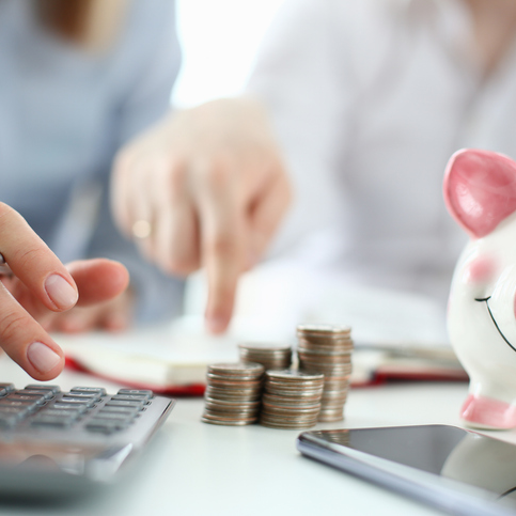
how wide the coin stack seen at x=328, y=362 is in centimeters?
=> Just about 2.3 centimeters.
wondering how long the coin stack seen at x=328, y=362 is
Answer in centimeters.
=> It measures roughly 4.3 centimeters.
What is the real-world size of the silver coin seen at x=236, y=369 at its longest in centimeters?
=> Probably 2.4 centimeters.
